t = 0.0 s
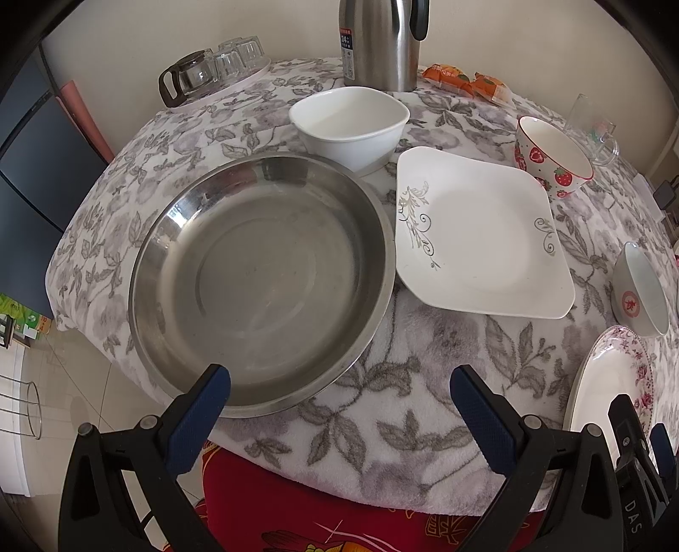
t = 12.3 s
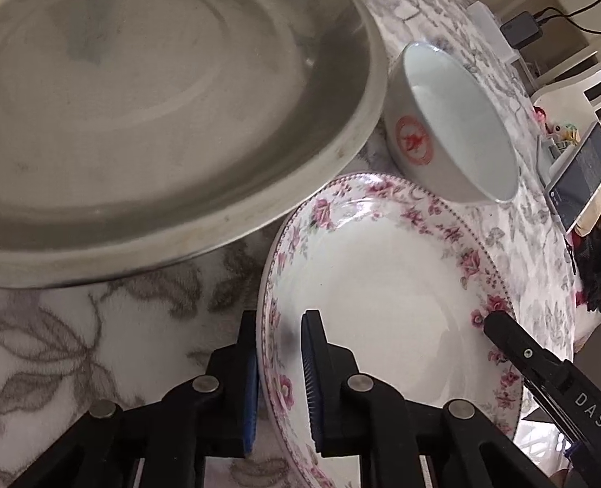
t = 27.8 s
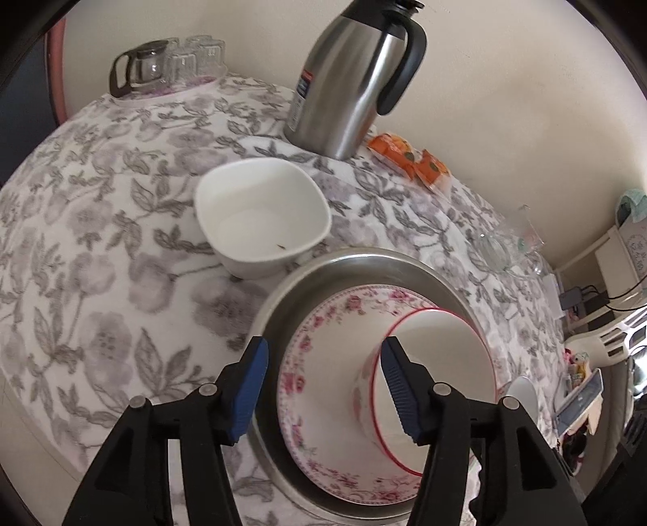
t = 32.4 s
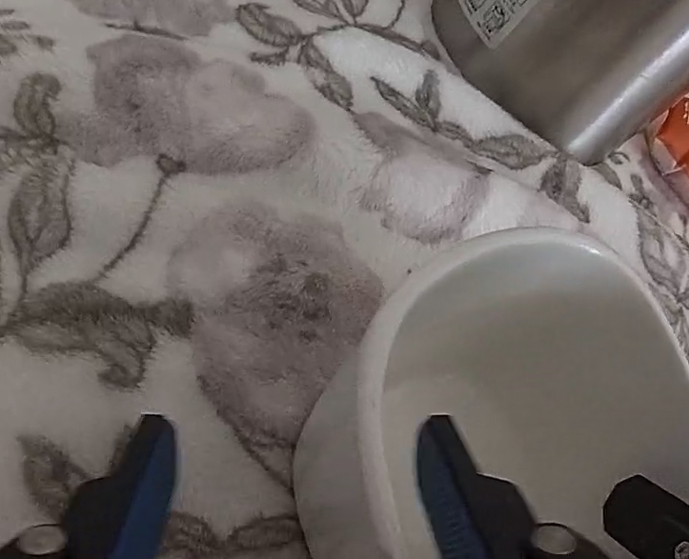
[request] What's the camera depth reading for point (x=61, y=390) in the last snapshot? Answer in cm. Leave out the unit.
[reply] 12.5
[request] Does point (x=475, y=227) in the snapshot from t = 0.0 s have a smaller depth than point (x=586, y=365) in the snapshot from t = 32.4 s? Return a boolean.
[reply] False
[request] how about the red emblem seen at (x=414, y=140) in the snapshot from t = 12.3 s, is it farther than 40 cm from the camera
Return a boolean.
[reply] False
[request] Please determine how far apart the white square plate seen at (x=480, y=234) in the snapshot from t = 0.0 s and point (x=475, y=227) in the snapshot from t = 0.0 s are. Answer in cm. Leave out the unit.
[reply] 0.8
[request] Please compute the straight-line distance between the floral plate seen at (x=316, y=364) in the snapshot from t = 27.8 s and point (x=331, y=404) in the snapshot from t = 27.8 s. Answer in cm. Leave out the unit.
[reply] 3.4
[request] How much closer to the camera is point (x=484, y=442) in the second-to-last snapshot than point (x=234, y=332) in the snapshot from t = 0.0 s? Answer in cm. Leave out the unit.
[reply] 13.9
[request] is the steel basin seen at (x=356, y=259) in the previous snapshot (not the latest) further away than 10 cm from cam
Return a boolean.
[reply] True
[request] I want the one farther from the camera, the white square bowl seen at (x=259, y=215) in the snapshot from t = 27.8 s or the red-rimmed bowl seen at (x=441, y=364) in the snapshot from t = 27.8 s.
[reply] white square bowl
